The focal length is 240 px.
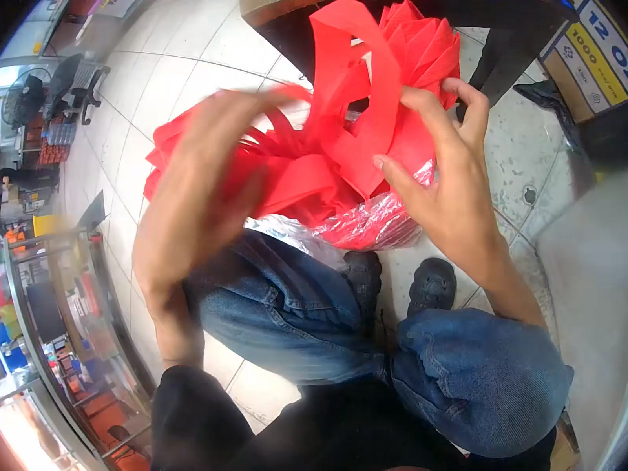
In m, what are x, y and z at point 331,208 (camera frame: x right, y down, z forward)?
(0.018, -0.027, 0.241)

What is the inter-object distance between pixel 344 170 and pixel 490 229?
14.5 cm

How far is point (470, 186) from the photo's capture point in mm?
136

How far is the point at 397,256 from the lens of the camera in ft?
1.81

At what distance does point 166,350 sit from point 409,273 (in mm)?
518

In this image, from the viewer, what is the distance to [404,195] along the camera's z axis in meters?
0.18

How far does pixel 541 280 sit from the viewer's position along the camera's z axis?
40.7cm

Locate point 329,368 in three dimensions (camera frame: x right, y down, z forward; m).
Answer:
(0.026, 0.228, 0.371)

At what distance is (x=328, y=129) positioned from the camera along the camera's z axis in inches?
8.30

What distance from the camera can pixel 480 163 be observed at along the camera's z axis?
0.14 metres

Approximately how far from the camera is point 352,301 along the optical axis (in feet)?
1.52

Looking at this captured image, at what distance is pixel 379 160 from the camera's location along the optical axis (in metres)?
0.20

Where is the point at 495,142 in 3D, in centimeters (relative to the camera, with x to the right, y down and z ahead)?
(43.1, -22.9, 42.3)

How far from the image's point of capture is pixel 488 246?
0.14 metres
